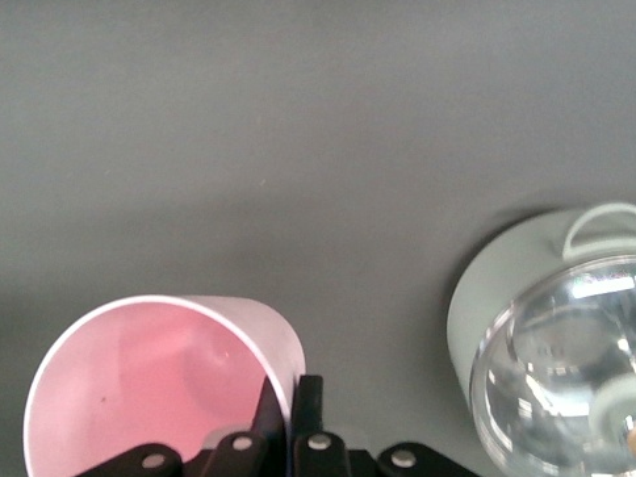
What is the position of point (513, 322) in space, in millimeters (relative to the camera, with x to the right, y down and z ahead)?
(158, 68, 411)

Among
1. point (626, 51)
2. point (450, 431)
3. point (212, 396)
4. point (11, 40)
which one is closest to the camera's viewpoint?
point (212, 396)

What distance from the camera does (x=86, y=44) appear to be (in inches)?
19.18

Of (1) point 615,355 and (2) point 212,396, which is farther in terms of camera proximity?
(1) point 615,355

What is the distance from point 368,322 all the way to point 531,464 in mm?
204

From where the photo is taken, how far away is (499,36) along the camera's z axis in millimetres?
456

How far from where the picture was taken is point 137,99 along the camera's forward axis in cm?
50.1

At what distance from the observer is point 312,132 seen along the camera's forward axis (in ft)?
1.631

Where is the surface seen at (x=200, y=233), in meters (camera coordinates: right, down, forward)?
(-0.125, -0.006, 0.541)

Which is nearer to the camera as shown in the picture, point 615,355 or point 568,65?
point 568,65

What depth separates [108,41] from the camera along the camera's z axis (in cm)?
48.5

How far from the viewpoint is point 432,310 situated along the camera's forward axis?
0.548 metres

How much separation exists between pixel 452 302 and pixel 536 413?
0.141 meters

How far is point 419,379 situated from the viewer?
1.892 feet

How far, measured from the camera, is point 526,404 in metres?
0.512

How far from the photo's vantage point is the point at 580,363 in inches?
20.20

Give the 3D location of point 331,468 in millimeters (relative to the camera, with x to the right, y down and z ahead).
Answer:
(3, 50, 110)

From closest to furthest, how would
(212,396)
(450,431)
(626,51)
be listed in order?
(212,396)
(626,51)
(450,431)

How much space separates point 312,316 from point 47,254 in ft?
0.993

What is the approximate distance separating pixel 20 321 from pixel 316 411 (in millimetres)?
578

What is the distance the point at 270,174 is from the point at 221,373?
0.323 metres

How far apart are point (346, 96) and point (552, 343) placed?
0.324 m

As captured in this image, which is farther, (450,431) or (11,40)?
(450,431)
